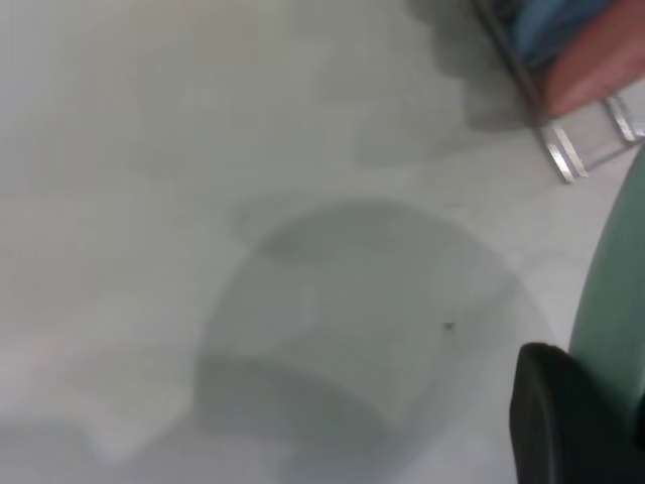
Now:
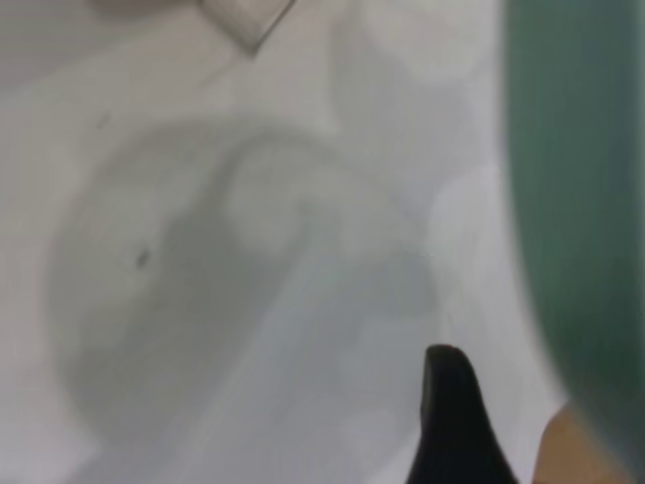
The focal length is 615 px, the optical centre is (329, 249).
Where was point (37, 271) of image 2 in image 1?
[383, 308]
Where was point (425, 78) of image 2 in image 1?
out of view
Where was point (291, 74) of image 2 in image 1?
[587, 209]
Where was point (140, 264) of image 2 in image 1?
[448, 328]
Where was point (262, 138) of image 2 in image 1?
[554, 256]
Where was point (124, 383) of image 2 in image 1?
[419, 421]
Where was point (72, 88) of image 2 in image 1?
[432, 177]
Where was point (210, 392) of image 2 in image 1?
[475, 457]
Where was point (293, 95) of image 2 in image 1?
[585, 227]
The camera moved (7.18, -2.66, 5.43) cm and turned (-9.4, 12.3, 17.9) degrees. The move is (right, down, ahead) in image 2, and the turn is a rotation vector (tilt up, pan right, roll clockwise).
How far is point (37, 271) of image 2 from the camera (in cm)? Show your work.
Same point in image 1: (383, 308)
Lens distortion: small
Corrected for the turn = (383, 308) rotated by (9.4, -12.3, -17.9) degrees = (252, 209)
Shift in x = 252 − 37 = 215 px
Pixels from centre = 252 − 329 = -77 px
Depth = (focal length × move right − pixels from centre × move ahead) / shift = (615 × 7.18 − (-77) × 5.43) / 215 = (4415.7 − (-418.11)) / 215 = 4833.81 / 215 = 22.5 cm
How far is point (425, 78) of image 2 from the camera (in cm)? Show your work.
Same point in image 1: out of view, so can't triangulate
Depth by eye ≈ 41.0 cm
